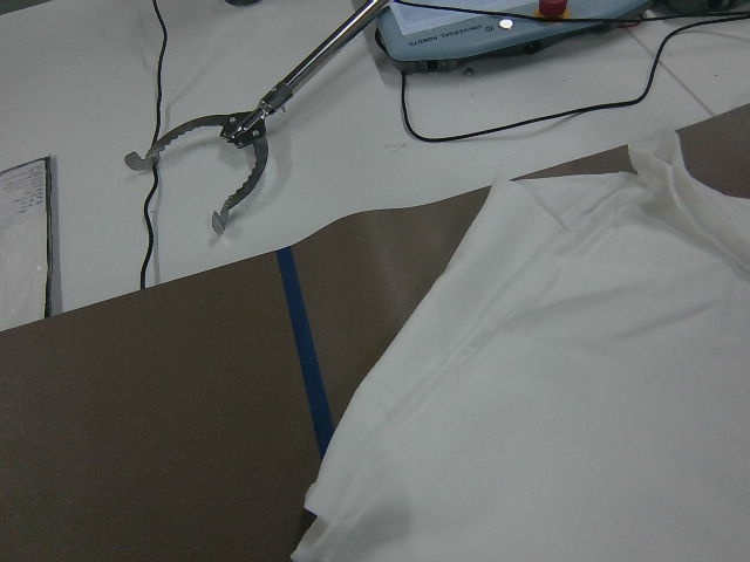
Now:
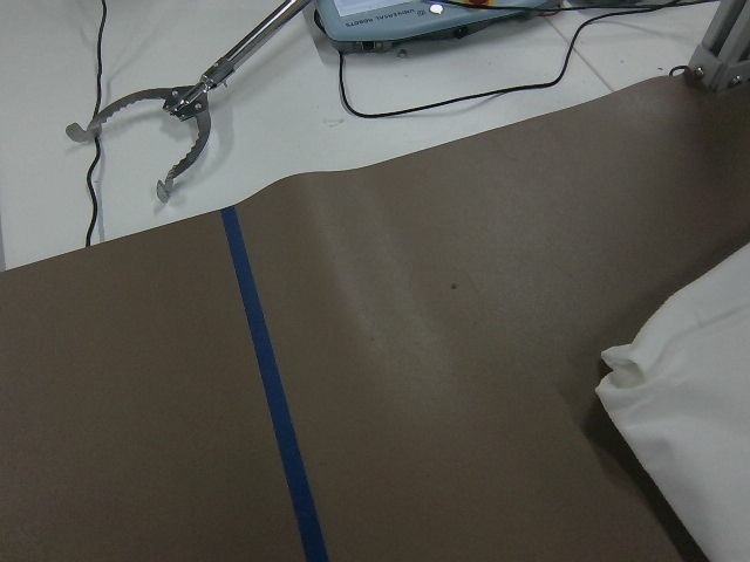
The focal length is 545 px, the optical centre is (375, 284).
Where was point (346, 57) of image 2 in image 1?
[409, 78]
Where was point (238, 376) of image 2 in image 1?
[292, 443]
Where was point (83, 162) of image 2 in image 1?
[141, 191]
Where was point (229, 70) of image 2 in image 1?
[287, 95]
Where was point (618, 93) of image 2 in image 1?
[725, 115]
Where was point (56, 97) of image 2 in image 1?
[117, 125]
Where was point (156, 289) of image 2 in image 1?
[206, 339]
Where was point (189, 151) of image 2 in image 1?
[245, 180]
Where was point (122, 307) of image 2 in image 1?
[171, 358]
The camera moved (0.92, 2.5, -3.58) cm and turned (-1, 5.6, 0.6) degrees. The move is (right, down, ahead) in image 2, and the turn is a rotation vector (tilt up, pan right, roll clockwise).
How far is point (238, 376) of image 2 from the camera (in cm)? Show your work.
Same point in image 1: (292, 443)
Lens distortion: small
Corrected for the turn = (292, 443) rotated by (1, -5.6, -0.6) degrees = (239, 437)
Shift in y = 437 - 376 = 61 px
Pixels from centre = 437 - 284 = 153 px
Depth = (focal length × move down - pixels from centre × move ahead) / shift = (545 × 2.5 - 153 × (-3.58)) / 61 = (1362.5 - (-547.74)) / 61 = 1910.24 / 61 = 31.3 cm
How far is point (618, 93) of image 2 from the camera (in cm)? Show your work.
Same point in image 1: (725, 115)
Lens distortion: small
Corrected for the turn = (725, 115) rotated by (1, -5.6, -0.6) degrees = (654, 111)
Shift in x = 654 - 618 = 36 px
Pixels from centre = 654 - 375 = 279 px
Depth = (focal length × move right - pixels from centre × move ahead) / shift = (545 × 0.92 - 279 × (-3.58)) / 36 = (501.4 - (-998.82)) / 36 = 1500.22 / 36 = 41.7 cm
